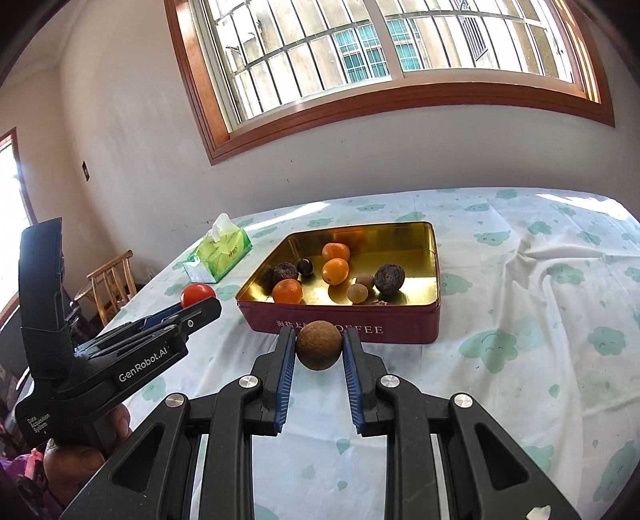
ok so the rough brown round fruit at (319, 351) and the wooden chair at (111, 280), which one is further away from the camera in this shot wooden chair
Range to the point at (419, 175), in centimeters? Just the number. 63.8
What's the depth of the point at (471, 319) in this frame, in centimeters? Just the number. 22.2
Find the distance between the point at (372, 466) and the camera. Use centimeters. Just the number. 13.8
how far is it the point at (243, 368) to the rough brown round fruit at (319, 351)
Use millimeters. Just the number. 186
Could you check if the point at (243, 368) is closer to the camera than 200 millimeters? No
